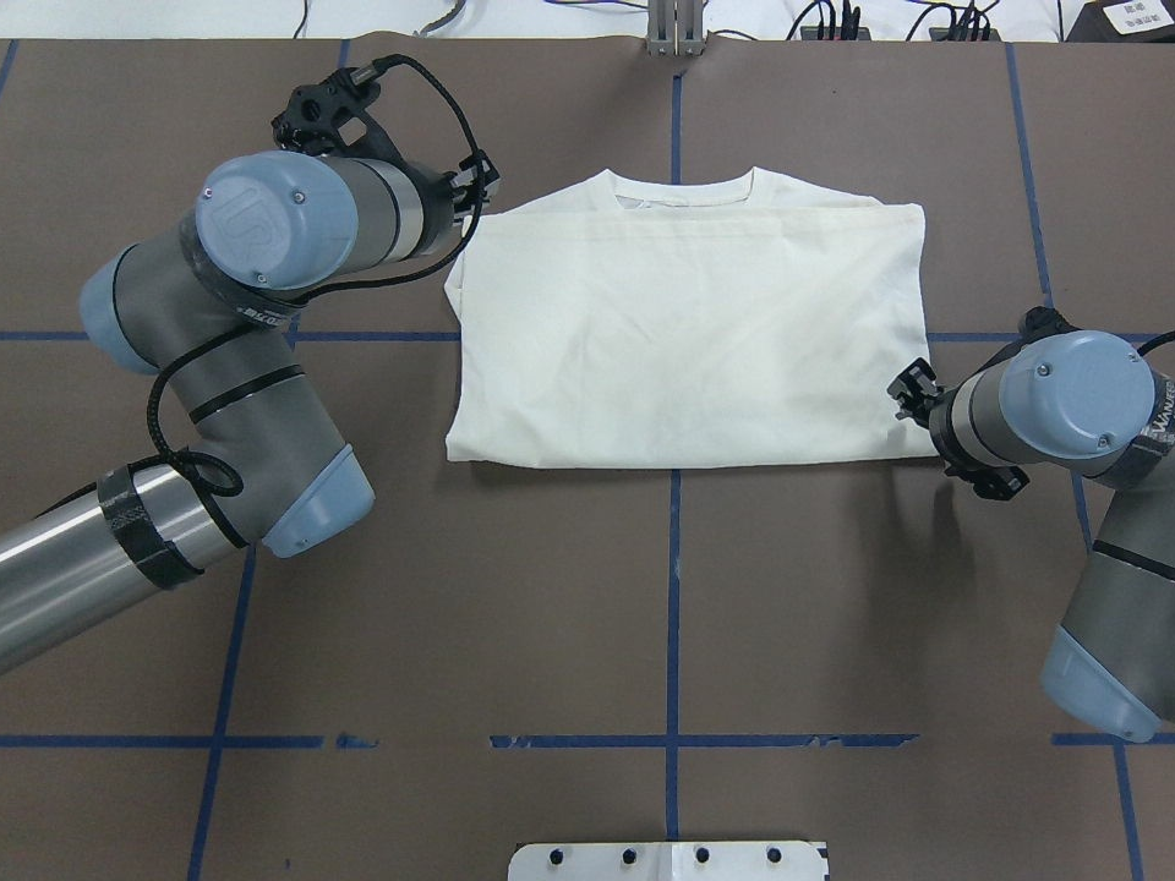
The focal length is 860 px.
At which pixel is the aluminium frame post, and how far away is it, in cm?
(675, 27), 99.3 cm
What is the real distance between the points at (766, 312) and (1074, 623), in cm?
46.0
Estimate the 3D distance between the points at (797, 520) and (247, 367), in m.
0.49
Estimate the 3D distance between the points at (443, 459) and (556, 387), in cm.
13.3
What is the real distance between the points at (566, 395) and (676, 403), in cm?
11.0
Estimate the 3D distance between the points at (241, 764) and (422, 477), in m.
0.29
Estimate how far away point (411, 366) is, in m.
0.89
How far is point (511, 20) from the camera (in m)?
1.19
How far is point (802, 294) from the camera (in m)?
0.91
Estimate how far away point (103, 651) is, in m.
0.78
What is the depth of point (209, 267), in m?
0.51
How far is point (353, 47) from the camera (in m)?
1.03
